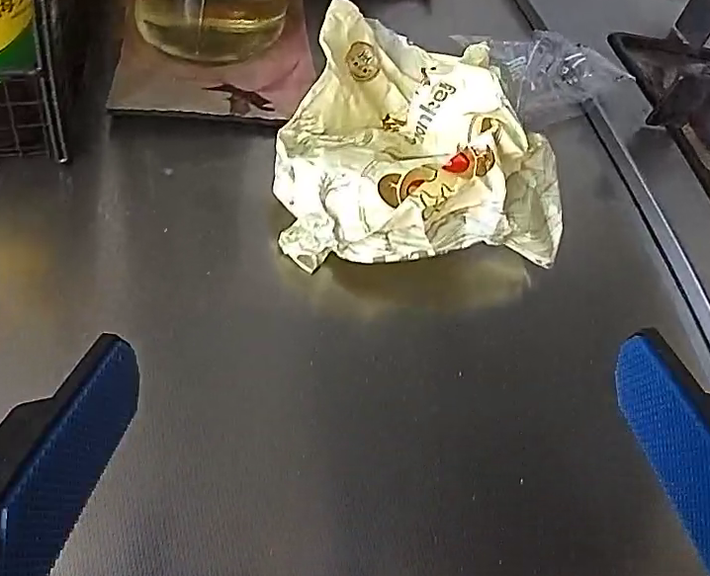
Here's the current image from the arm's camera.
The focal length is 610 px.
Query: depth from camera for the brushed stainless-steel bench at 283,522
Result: It's roughly 0.188 metres from the lens.
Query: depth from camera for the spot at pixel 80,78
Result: It's roughly 0.254 metres from the lens.
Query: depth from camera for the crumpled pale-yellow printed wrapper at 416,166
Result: It's roughly 0.227 metres from the lens.
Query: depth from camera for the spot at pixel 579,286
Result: It's roughly 0.267 metres from the lens.
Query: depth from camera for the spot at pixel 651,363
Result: It's roughly 0.100 metres from the lens.
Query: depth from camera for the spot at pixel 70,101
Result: It's roughly 0.233 metres from the lens.
